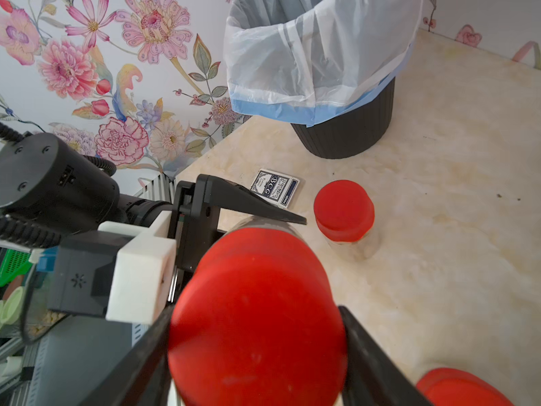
Which one is less deep in the scene, point (511, 70) or point (444, 295)?
(a) point (444, 295) (b) point (511, 70)
(a)

I'm trying to figure out if point (14, 339) or the card pack at (275, 186) is closer to the camera. Which?
(a) the card pack at (275, 186) (b) point (14, 339)
(a)

Could you estimate how far point (9, 57) is from the camera?
(a) 0.41 m (b) 0.20 m
(a)

How far does the camera sit from point (341, 121)?
(a) 1.36 m (b) 2.59 m (c) 0.71 m (d) 0.37 m
(d)

the camera and point (76, 80) more than 0.3 m apart?
(a) No (b) Yes
(b)

Does point (136, 60) sit beyond the 0.2 m mark from the camera?
(a) No (b) Yes
(b)

